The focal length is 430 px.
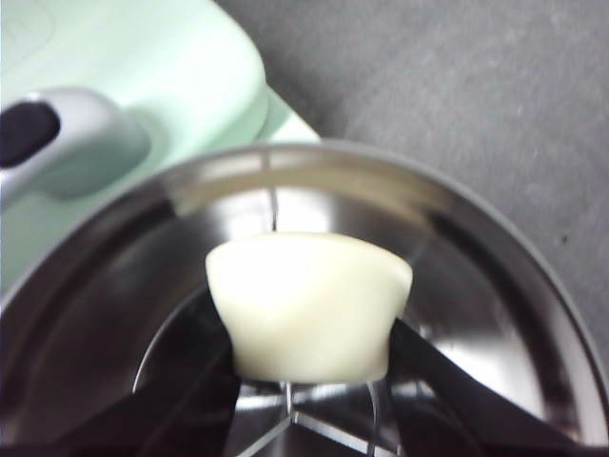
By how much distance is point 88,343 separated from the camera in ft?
0.39

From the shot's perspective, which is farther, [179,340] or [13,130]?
[179,340]

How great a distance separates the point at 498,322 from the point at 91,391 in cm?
11.9

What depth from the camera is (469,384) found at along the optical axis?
84 millimetres

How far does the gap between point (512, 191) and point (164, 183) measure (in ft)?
0.75

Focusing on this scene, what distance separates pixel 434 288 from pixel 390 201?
1.43 inches

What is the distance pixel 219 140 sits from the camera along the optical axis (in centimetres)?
16.9

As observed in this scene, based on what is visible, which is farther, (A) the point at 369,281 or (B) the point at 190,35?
(B) the point at 190,35

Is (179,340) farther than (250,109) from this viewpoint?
No

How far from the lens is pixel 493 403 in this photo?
77 millimetres

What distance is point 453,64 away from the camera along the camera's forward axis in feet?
0.94

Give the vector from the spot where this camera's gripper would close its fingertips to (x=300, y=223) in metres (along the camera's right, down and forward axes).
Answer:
(-0.005, -0.031, 0.008)

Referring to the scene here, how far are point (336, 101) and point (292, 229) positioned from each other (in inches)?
6.40

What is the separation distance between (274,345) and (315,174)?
49 millimetres

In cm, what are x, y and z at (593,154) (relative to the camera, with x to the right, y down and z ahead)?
(18.4, -4.7, 28.1)

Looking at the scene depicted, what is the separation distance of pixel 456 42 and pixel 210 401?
0.28 metres

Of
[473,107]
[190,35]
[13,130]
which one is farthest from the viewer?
[473,107]

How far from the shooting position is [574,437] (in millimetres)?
106

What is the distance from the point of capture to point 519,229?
0.872 ft

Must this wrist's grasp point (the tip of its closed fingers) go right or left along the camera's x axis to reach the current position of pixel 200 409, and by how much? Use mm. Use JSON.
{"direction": "left", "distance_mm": 23}

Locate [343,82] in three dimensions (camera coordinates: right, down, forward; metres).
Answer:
(0.020, -0.093, 0.275)

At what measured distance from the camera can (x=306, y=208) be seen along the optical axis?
12.8 centimetres

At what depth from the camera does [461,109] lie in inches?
10.99

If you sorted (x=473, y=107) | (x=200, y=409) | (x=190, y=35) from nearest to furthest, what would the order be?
(x=200, y=409) < (x=190, y=35) < (x=473, y=107)

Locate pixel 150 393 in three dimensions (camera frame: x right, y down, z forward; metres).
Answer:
(-0.030, 0.031, 0.081)

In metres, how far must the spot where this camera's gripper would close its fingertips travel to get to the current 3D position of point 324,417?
0.05

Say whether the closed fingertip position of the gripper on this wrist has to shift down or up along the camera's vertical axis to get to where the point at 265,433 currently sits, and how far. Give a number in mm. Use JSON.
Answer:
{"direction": "down", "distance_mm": 44}
